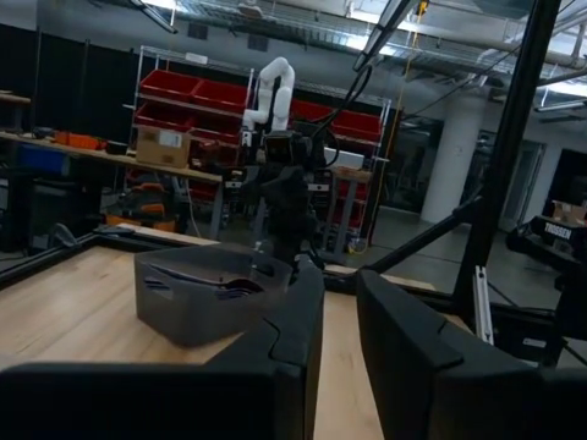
How far is the spot at pixel column 374, row 369 from where the picture was taken (m)?
=> around 0.09 m
From where the camera is, is the spot at pixel column 87, row 40 the more distant one compared to the spot at pixel column 407, row 386?
=> yes
Please give distance of the spot at pixel column 289, row 105 from the spot at pixel column 39, row 160. In m, please.
=> around 1.86 m
Tell me: the spot at pixel column 39, row 160 or the spot at pixel column 36, row 34, which is nearer the camera?
=> the spot at pixel column 39, row 160
Depth to the spot at pixel column 127, row 210, please. In m, please.
=> around 2.60 m
